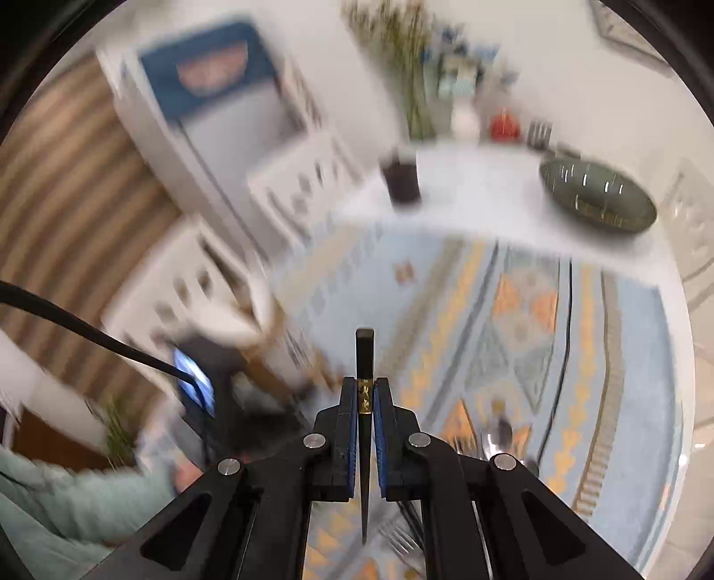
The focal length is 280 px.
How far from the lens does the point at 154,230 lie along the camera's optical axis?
114.7 cm

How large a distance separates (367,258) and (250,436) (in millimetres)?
333

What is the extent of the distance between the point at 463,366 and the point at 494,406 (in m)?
0.059

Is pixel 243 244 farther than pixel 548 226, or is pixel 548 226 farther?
pixel 243 244

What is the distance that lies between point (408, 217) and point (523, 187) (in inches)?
10.74

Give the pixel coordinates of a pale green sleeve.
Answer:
(67, 495)

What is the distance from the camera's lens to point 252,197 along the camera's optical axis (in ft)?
1.751

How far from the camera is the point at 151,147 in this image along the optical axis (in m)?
0.725

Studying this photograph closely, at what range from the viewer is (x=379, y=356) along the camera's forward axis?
33.2 centimetres

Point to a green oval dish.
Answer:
[598, 196]

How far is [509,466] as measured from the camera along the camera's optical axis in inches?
2.44

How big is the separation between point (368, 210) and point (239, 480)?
57.4 cm

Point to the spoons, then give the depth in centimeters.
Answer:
(496,440), 22.9 centimeters

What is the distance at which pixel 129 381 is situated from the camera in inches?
45.83

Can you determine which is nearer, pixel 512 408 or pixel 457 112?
pixel 512 408

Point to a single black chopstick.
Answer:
[364,357]

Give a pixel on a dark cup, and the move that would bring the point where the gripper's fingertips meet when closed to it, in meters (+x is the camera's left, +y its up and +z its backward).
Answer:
(403, 181), offset (-0.083, 0.292, -0.344)

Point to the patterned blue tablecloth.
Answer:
[625,357]

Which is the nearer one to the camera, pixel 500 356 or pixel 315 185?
pixel 500 356

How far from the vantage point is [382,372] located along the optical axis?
1.042ft

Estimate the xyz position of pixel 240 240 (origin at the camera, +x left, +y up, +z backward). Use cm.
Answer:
(47.3, 30.6, -100.8)

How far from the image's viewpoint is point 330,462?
0.074 m

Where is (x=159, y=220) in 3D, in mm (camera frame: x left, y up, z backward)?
(1090, 524, -1151)
